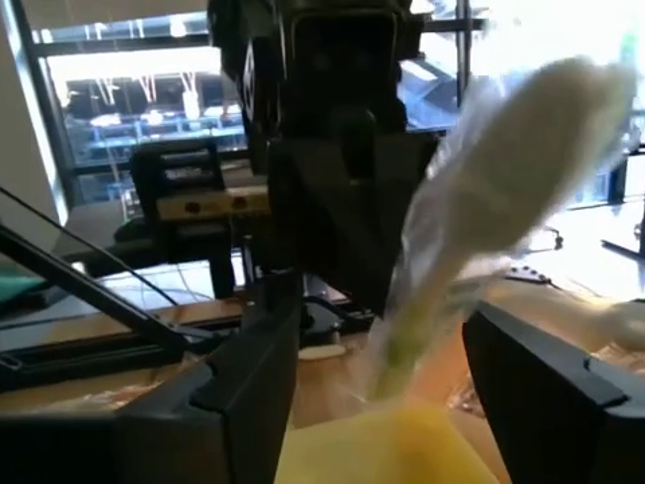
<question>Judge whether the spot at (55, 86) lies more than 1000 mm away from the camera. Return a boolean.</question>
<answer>true</answer>
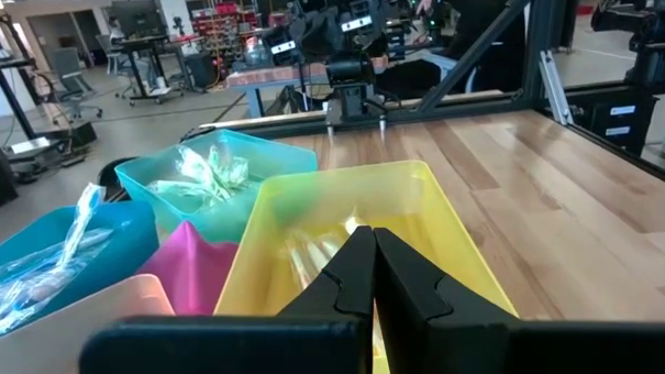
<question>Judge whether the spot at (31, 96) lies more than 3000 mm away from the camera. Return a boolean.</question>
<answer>true</answer>
